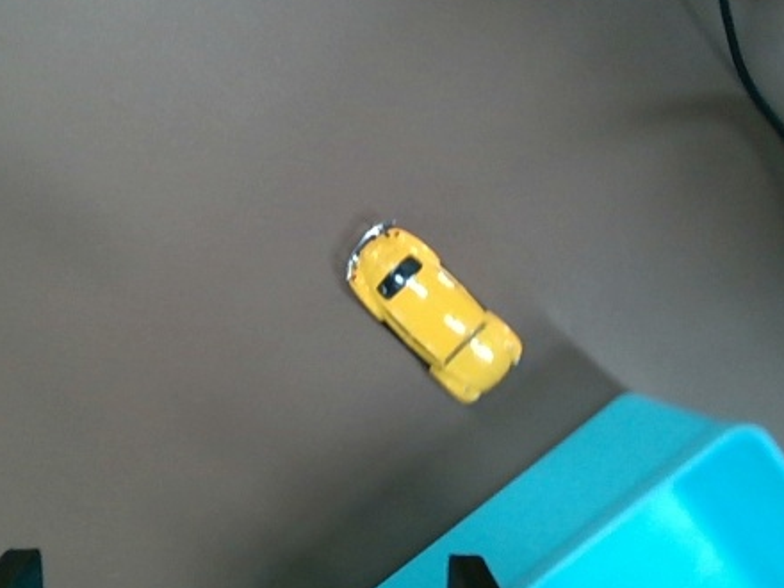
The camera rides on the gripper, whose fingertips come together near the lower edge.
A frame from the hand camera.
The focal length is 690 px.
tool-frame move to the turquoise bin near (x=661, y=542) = 238mm right, 108mm down, 244mm forward
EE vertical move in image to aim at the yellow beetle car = up
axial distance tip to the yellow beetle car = 207mm
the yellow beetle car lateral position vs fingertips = 104mm right
